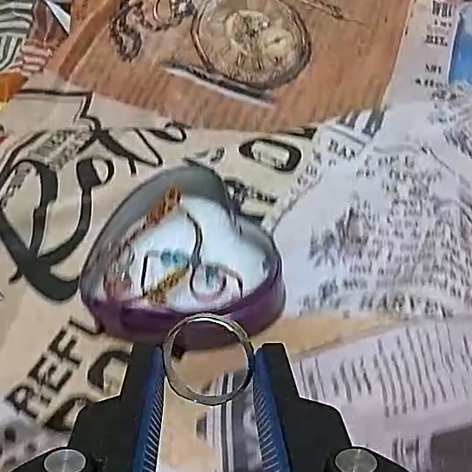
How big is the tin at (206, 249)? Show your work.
Actual size ~ 9.8 cm
Endpoints: (87, 261), (275, 243)
Apparent size = sqrt((275 - 87)**2 + (261 - 243)**2) = 189 px
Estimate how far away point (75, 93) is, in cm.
53.4
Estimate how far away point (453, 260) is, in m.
0.257
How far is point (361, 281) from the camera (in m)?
0.270
